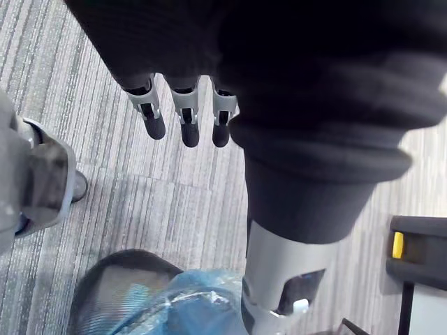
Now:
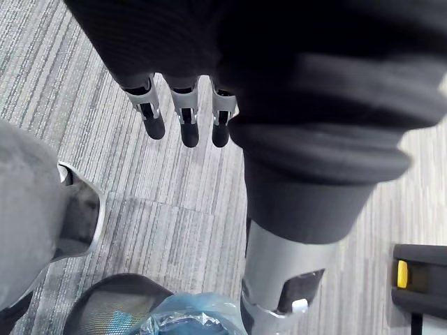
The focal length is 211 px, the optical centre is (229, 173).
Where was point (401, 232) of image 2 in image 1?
[400, 204]
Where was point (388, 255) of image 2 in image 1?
[385, 226]
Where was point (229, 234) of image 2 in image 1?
[228, 210]
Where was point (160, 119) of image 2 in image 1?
on the gripper
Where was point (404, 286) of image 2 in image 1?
[399, 256]
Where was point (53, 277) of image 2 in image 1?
[47, 255]
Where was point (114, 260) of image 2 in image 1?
[109, 238]
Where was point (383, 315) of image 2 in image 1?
[376, 284]
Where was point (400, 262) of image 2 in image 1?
[396, 233]
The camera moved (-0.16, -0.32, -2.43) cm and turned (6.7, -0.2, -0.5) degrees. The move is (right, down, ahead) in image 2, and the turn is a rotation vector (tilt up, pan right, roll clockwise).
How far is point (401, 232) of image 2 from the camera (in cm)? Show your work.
In image 1: (400, 204)
Lens distortion: small
With the camera's turn undone = (400, 204) rotated by (-6.7, 0.2, 0.5) degrees = (405, 231)
Disparity in x = 405 - 401 = 4 px, too small to triangulate
Depth ≈ 113.3 cm
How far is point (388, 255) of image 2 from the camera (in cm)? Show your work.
In image 1: (385, 226)
Lens distortion: small
With the camera's turn undone = (385, 226) rotated by (-6.7, 0.2, 0.5) degrees = (392, 255)
Disparity in x = 392 - 388 = 4 px, too small to triangulate
Depth ≈ 102.1 cm
